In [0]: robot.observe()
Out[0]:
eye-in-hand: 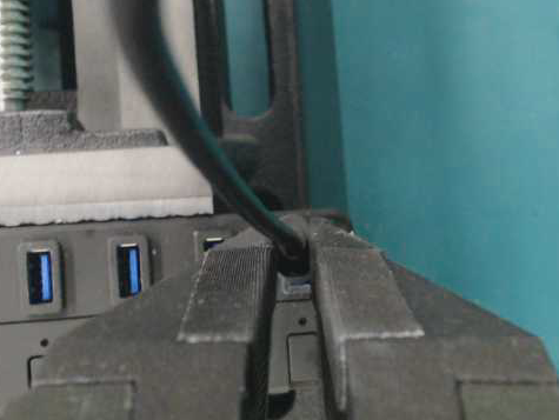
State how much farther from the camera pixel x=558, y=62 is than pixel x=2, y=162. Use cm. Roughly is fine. 8 centimeters
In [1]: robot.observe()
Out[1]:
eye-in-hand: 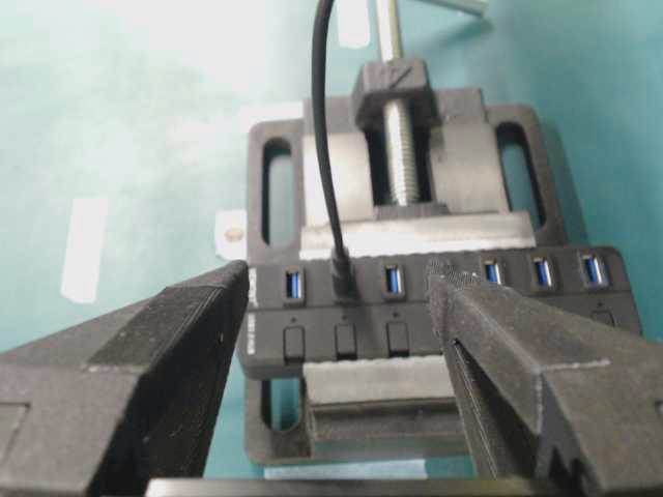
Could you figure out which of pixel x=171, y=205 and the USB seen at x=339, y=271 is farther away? pixel x=171, y=205
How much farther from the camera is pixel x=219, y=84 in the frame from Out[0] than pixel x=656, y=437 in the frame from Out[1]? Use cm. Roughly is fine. 17 centimeters
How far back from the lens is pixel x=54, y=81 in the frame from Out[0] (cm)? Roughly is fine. 24 centimeters
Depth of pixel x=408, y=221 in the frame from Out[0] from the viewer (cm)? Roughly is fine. 25 centimeters
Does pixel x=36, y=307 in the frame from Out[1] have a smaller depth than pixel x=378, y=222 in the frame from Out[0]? no
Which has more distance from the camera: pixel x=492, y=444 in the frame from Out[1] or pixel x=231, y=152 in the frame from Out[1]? pixel x=231, y=152 in the frame from Out[1]
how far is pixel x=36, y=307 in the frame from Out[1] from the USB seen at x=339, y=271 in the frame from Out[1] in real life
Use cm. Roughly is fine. 18 centimeters
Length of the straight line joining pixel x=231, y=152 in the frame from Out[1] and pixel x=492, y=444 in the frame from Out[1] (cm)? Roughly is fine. 29 centimeters
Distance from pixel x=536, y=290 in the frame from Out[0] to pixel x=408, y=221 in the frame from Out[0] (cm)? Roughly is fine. 5 centimeters
